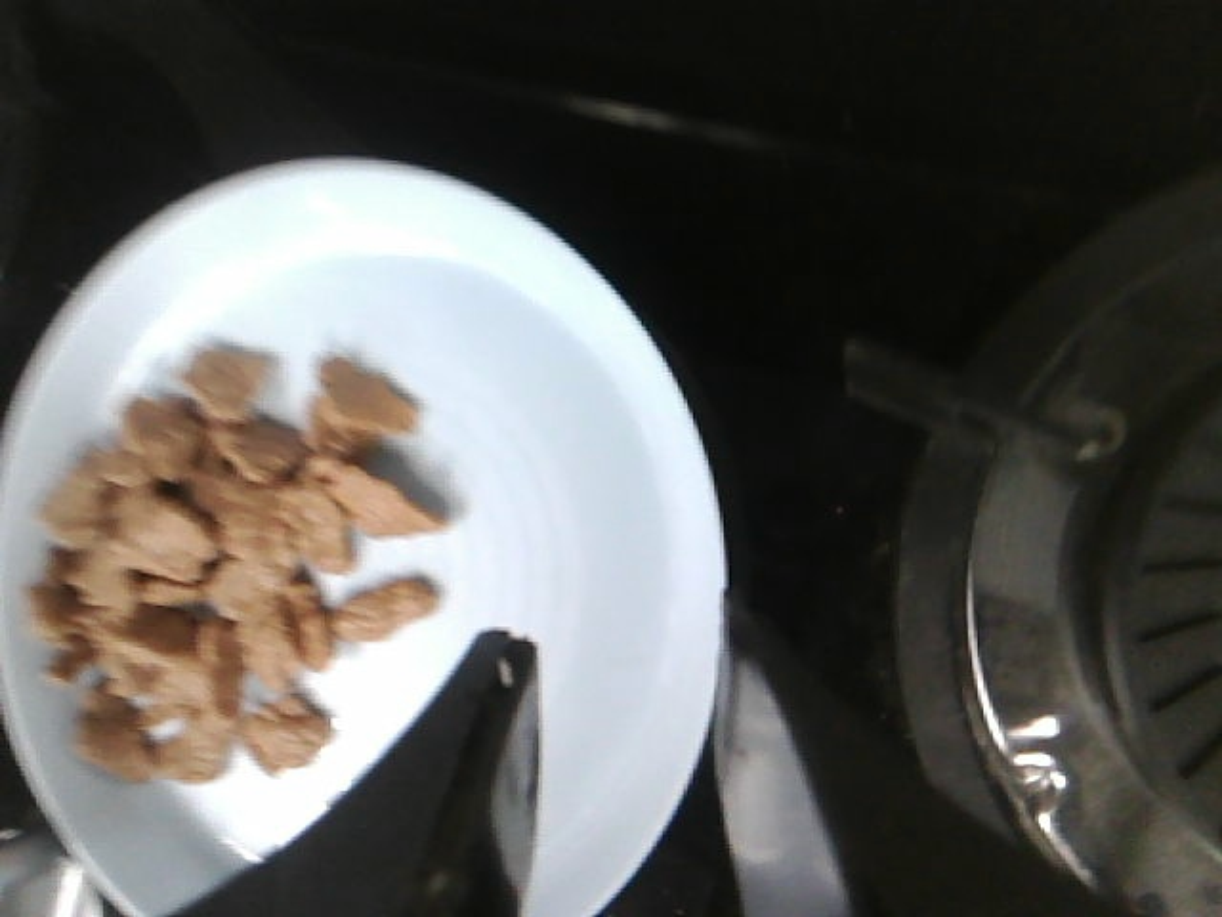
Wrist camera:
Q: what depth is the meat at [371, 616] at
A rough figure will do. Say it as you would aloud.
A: nine inches
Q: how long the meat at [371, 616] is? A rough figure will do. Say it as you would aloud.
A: one inch
